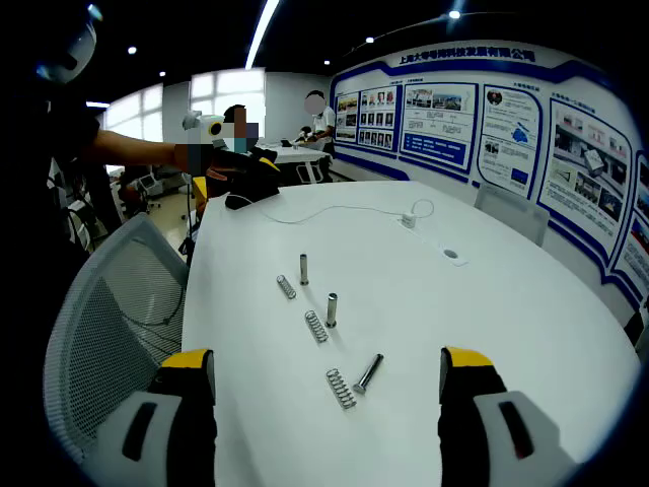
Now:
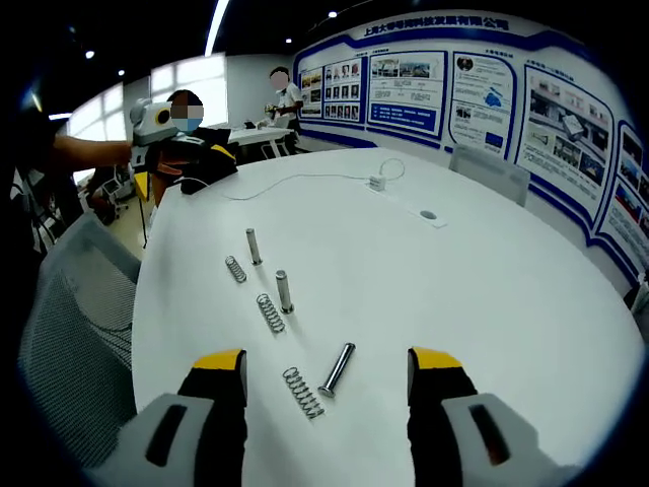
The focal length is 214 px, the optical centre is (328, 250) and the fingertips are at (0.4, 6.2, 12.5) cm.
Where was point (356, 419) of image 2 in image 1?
[383, 414]
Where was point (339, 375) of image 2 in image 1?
[370, 377]
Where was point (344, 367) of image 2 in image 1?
[374, 371]
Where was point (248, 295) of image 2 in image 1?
[297, 311]
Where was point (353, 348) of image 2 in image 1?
[382, 357]
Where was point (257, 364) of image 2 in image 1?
[302, 366]
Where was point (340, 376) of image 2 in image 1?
[370, 378]
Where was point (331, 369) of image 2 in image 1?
[363, 372]
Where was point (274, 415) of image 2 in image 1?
[316, 406]
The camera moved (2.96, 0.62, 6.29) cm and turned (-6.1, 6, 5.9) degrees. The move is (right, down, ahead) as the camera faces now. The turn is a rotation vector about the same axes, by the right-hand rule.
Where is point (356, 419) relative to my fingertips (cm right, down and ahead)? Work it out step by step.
Same point in image 1: (383, 414)
Lens distortion: too large to triangulate
Estimated depth ≈ 14.3 cm
Right of the camera ≈ 2.5 cm
Down from the camera ≈ 14.7 cm
Offset = (right, down, depth) - fingertips = (2.5, 14.7, 14.3) - (0.4, 6.2, 12.5) = (2.1, 8.5, 1.8) cm
Between the fingers? no
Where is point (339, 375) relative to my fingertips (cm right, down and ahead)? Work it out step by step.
Same point in image 1: (370, 377)
Lens distortion: too large to triangulate
Estimated depth ≈ 17.2 cm
Right of the camera ≈ 1.0 cm
Down from the camera ≈ 11.4 cm
Offset = (right, down, depth) - fingertips = (1.0, 11.4, 17.2) - (0.4, 6.2, 12.5) = (0.6, 5.2, 4.7) cm
Between the fingers? no
